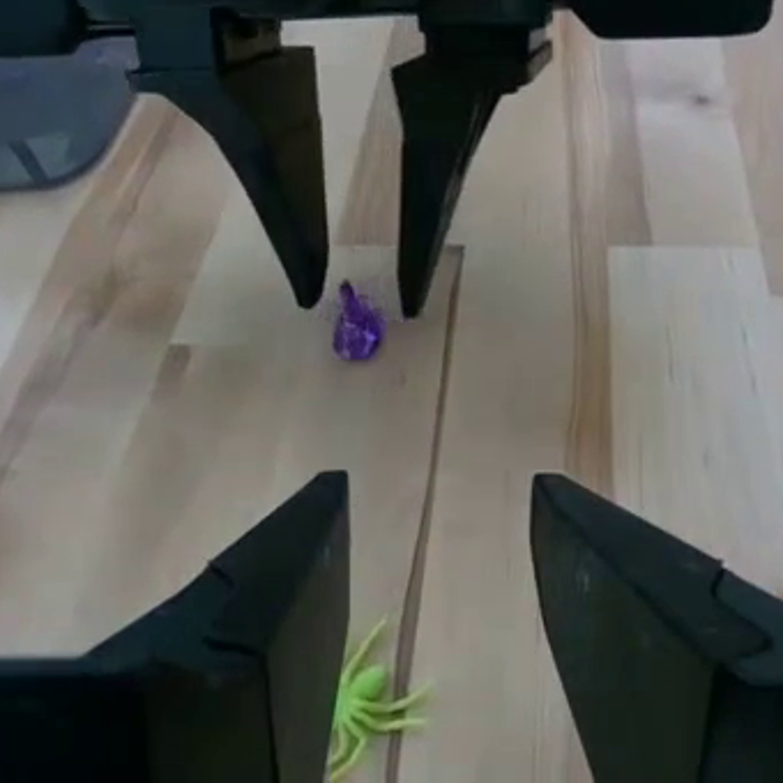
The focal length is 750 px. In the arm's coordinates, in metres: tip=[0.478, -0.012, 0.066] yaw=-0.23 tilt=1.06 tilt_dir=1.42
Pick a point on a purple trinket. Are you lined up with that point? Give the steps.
Purple trinket: at (360, 318)
Spot straight below the gripper: (464, 664)
Error right in the image: about -0.022 m
Error up in the image: about 0.098 m
Image right, in the arm's axes = (cos(yaw), sin(yaw)) = (cos(-0.23), sin(-0.23)) = (0.974, -0.228)
Image up, in the arm's axes = (-sin(yaw), cos(yaw)) = (0.228, 0.974)
Move = error right * image right + error up * image up = -0.022 * (0.974, -0.228) + 0.098 * (0.228, 0.974) = (0.001, 0.100) m
Target = tip + move = (0.478, -0.012) + (0.001, 0.100) = (0.479, 0.088) m
Length of the move = sqrt(0.001^2 + 0.100^2) = 0.100 m
Lined up (within 0.02 m)? 0.100 >= 0.02, so no
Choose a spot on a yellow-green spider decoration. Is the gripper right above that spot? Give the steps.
Yellow-green spider decoration: at (365, 715)
Spot straight below the gripper: (464, 664)
Error right in the image: about -0.021 m
Error up in the image: about -0.009 m
Image right, in the arm's axes = (cos(yaw), sin(yaw)) = (cos(-0.23), sin(-0.23)) = (0.974, -0.228)
Image up, in the arm's axes = (-sin(yaw), cos(yaw)) = (0.228, 0.974)
Move = error right * image right + error up * image up = -0.021 * (0.974, -0.228) + (-0.009) * (0.228, 0.974) = (-0.023, -0.004) m
Target = tip + move = (0.478, -0.012) + (-0.023, -0.004) = (0.455, -0.016) m
Length of the move = sqrt((-0.023)^2 + (-0.004)^2) = 0.023 m
Lined up (within 0.02 m)? 0.023 >= 0.02, so no
